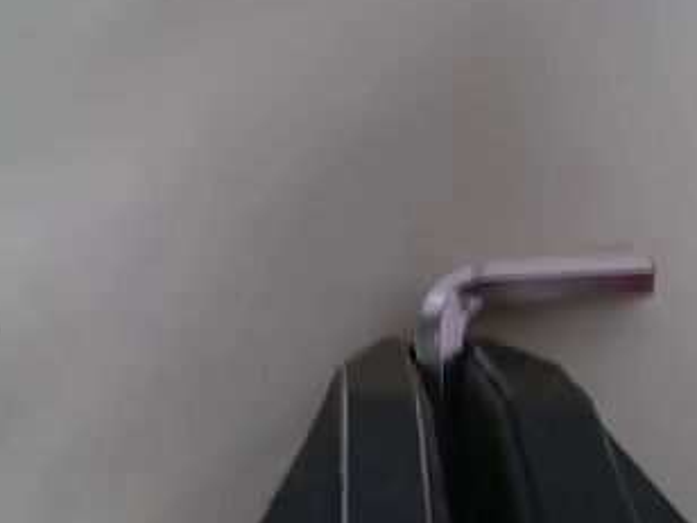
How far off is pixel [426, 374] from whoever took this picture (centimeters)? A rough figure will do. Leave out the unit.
9
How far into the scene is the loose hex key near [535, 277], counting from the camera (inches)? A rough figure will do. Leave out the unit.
4
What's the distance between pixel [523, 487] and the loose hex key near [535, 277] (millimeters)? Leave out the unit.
36
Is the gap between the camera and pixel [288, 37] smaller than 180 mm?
Yes
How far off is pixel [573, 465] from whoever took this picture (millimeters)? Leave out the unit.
69
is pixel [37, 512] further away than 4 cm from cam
Yes
